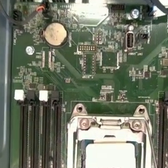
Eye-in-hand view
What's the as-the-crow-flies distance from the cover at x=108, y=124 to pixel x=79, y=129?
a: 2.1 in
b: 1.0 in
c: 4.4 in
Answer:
b
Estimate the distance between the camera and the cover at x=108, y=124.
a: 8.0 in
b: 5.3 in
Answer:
a
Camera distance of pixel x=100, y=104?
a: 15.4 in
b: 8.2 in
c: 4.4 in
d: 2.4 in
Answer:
b
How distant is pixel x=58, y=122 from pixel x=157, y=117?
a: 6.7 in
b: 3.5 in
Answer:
b
